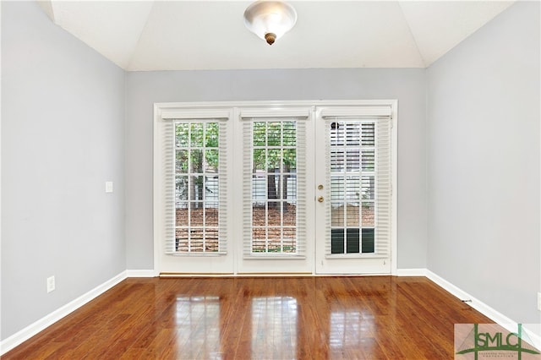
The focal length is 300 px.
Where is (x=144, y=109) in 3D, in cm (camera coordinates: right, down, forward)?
(-146, -82, 348)

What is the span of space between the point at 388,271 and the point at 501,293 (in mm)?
1231

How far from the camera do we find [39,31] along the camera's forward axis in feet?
7.39

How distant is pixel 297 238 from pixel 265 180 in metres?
0.77

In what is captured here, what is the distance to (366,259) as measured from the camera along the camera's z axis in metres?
3.47

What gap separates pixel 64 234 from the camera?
2.51 m

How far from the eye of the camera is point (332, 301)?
275 cm

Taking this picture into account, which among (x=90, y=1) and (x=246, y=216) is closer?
(x=90, y=1)

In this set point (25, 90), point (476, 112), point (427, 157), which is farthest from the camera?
point (427, 157)

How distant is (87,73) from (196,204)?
1.68 m

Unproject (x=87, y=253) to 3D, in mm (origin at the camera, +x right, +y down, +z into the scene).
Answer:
(-1707, 690, 2795)

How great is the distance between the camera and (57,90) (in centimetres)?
243

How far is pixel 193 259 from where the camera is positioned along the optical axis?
3500mm

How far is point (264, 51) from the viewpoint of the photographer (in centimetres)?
325

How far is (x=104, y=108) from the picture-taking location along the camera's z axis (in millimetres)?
3086

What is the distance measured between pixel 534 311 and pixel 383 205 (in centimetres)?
163

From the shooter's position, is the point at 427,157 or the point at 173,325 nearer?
the point at 173,325

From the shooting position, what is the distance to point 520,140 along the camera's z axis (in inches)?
83.4

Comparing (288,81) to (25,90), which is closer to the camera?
(25,90)

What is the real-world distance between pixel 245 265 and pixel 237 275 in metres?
0.15

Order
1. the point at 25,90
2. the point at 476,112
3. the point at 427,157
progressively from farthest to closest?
1. the point at 427,157
2. the point at 476,112
3. the point at 25,90

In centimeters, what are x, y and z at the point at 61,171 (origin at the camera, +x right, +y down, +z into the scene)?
(-173, -7, 247)

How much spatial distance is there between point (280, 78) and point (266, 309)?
2.45 m
